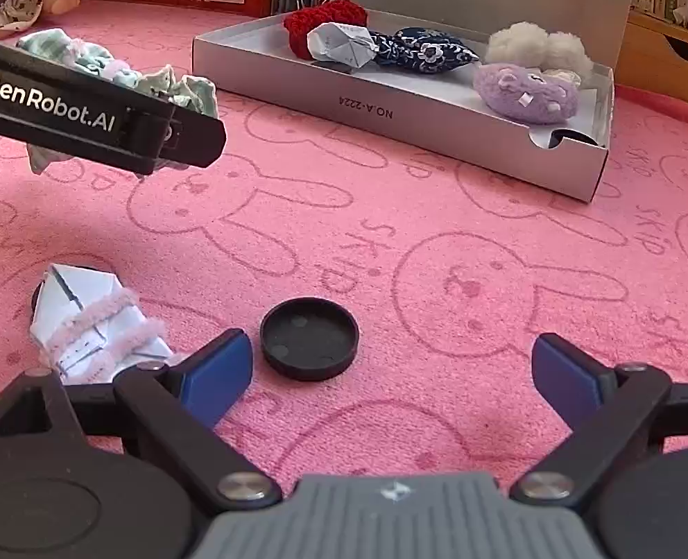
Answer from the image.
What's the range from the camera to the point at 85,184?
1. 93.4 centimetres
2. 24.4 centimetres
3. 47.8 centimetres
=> 2
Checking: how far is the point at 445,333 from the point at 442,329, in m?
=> 0.002 metres
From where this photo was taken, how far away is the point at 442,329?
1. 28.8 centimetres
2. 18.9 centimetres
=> 2
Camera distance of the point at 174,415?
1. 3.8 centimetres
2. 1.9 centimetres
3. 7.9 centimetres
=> 3
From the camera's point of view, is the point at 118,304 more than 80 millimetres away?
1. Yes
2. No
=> 1
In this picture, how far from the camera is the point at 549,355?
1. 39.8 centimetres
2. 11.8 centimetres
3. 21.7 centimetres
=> 2
